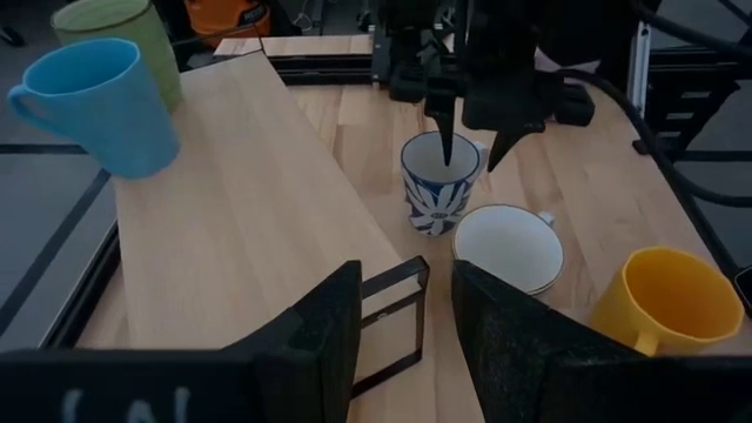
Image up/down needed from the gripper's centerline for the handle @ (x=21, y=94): up
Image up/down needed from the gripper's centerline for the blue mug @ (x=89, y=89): up
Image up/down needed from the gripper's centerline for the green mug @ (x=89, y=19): up
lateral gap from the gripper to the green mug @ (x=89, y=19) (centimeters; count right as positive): -28.0
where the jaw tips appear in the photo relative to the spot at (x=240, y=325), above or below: above
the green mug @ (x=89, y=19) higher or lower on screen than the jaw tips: higher
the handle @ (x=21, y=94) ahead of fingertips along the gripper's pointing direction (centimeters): 21.3
